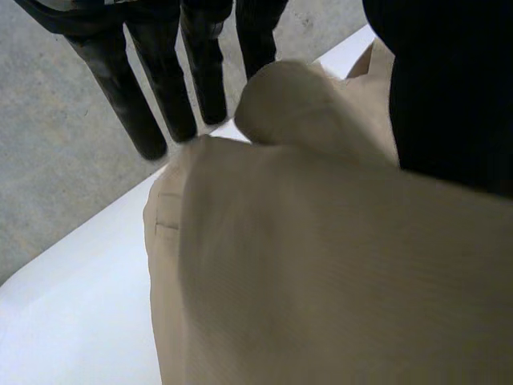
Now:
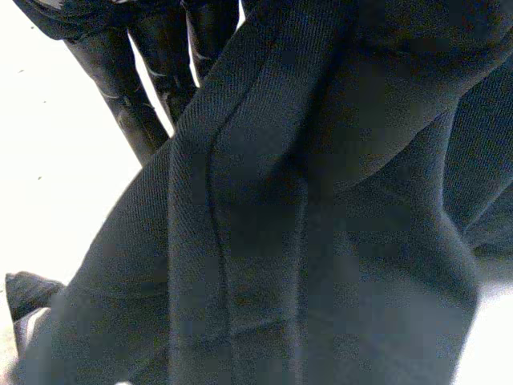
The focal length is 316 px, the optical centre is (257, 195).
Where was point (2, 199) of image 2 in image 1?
[105, 151]
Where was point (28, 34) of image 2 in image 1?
out of view
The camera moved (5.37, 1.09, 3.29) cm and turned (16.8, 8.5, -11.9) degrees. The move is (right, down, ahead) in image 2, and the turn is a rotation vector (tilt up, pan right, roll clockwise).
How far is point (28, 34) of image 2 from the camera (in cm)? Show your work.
Match in image 1: out of view, so can't triangulate
Estimated depth ≈ 47.2 cm
